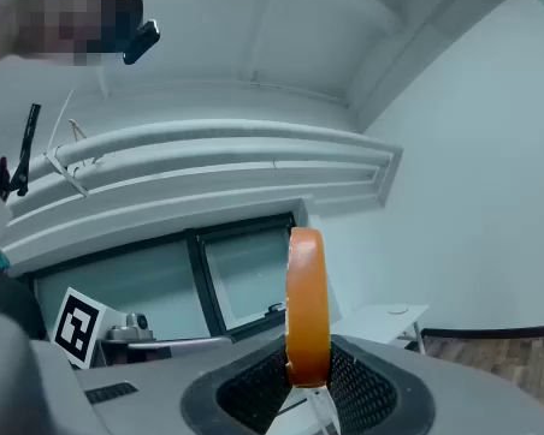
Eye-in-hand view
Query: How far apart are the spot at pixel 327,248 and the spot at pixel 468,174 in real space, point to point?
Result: roughly 1.286 m
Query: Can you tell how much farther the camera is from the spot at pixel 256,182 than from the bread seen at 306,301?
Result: roughly 1.403 m
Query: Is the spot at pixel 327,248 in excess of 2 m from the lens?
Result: no
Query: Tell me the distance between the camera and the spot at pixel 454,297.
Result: roughly 1.013 m
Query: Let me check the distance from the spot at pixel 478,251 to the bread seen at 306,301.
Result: roughly 1.739 m
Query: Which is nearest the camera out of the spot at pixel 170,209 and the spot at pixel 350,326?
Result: the spot at pixel 350,326
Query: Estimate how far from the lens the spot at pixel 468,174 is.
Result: roughly 0.897 m
